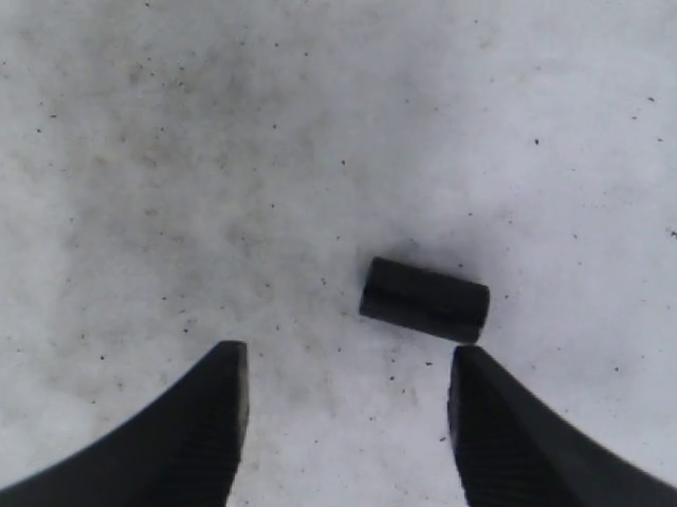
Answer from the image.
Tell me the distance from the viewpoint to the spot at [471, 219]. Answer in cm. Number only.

15.7

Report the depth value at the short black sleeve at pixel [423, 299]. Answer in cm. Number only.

14.6

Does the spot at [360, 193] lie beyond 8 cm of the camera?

Yes

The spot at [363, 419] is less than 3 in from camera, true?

No

